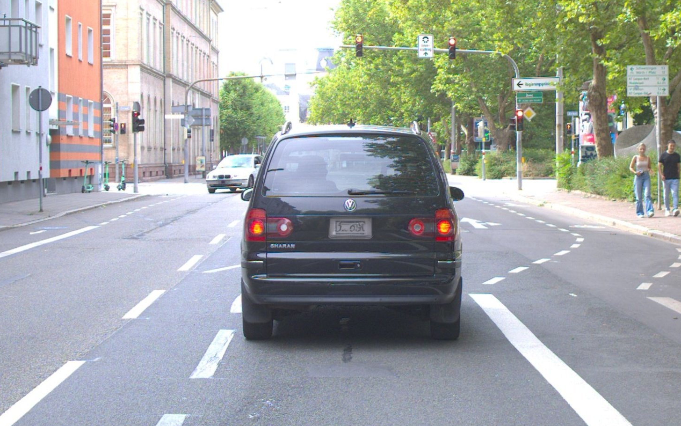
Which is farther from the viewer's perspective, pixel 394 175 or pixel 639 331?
pixel 639 331

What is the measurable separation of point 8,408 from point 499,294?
8528 mm

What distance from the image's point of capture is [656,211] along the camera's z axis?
36123 millimetres

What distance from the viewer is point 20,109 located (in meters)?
44.7

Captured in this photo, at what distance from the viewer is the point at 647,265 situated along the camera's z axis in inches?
867

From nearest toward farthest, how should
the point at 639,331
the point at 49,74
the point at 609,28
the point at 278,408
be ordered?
the point at 278,408
the point at 639,331
the point at 49,74
the point at 609,28

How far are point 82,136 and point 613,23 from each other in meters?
18.6

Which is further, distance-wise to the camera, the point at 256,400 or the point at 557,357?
the point at 557,357

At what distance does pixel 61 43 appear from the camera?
51.2 meters

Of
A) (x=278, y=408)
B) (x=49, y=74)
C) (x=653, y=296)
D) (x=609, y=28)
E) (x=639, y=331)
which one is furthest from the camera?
(x=609, y=28)

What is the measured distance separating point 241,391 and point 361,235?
2.06 meters

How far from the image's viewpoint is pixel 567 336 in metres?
13.3

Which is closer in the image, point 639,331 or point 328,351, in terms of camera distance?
point 328,351

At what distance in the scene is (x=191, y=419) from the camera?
361 inches

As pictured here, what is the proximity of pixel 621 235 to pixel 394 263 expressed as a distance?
18285mm

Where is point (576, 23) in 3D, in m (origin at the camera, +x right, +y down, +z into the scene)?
(7.28, -5.80, 49.20)

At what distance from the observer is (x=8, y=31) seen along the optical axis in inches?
1634

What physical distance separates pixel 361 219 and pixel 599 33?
4007 cm

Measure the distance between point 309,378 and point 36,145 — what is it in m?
37.4

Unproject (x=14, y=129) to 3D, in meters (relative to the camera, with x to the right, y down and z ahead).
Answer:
(-8.95, -2.26, 43.94)

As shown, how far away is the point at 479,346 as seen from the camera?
12661 millimetres

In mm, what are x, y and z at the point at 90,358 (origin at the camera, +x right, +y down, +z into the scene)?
(-1847, 1066, 11867)

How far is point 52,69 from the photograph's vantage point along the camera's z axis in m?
49.5
